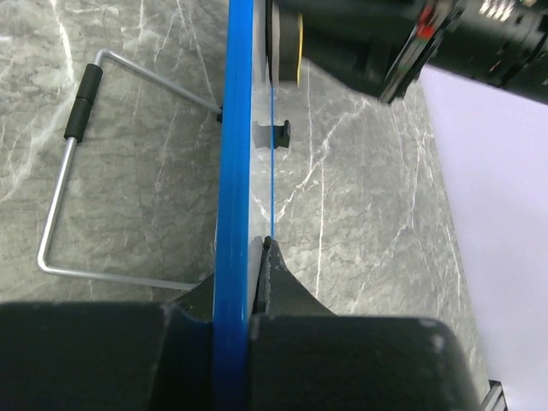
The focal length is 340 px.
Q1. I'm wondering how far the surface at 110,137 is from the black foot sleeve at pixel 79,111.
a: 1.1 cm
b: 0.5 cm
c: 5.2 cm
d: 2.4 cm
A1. d

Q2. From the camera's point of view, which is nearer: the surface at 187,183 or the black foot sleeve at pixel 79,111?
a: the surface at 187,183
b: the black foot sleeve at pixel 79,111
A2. b

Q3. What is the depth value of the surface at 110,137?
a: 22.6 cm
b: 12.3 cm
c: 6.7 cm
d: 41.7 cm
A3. a

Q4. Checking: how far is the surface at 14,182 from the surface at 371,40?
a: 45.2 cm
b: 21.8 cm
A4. b

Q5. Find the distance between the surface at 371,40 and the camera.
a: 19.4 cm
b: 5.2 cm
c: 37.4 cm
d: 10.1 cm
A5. a

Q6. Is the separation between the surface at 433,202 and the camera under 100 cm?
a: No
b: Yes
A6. b

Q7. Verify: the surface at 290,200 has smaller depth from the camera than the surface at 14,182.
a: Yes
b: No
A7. b

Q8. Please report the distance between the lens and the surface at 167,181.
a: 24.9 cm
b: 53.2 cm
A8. a

